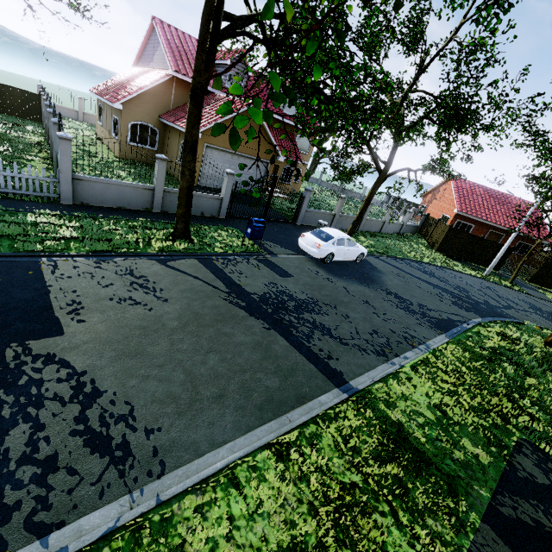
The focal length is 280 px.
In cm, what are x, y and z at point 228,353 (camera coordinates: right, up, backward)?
(-111, -179, -641)

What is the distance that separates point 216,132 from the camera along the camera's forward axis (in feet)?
5.98

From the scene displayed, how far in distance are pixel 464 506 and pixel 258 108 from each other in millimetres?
6711

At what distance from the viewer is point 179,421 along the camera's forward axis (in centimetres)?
468

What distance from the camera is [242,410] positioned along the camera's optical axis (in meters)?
5.21

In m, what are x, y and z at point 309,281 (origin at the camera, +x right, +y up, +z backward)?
(1.37, -0.23, -11.35)

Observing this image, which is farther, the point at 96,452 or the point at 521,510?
the point at 521,510

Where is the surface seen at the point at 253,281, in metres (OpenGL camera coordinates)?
(-0.82, -0.20, -9.88)

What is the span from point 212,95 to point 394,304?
19.2m

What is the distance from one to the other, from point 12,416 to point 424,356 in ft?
32.7

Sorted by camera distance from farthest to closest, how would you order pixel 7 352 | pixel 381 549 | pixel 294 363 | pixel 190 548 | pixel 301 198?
pixel 301 198, pixel 294 363, pixel 7 352, pixel 381 549, pixel 190 548

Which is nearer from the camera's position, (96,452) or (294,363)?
(96,452)

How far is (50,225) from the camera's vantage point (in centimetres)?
862

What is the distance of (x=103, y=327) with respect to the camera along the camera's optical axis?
596 centimetres

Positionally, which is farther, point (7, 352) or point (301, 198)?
point (301, 198)

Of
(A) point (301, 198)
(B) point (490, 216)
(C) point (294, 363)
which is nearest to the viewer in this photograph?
(C) point (294, 363)

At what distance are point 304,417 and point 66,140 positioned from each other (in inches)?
460

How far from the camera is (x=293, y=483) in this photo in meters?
4.32

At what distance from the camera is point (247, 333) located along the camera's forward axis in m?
7.24

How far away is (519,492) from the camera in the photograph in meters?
5.32

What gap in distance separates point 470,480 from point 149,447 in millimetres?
5847

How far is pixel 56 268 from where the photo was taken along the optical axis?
7.24 metres

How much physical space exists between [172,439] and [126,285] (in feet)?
14.9
